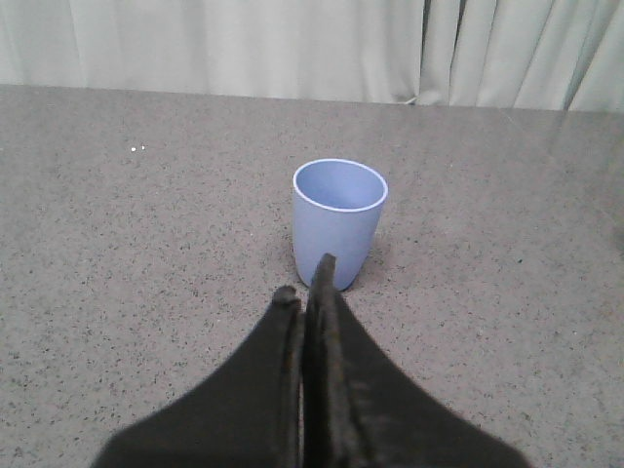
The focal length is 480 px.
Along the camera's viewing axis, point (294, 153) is 63.4 cm out.
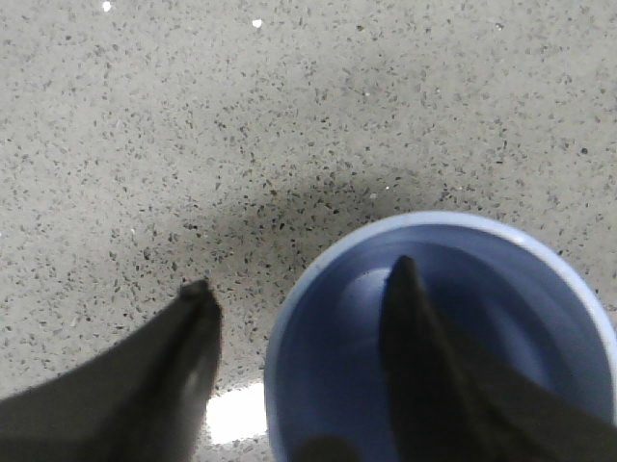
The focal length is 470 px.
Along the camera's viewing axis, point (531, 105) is 21.5 cm out.
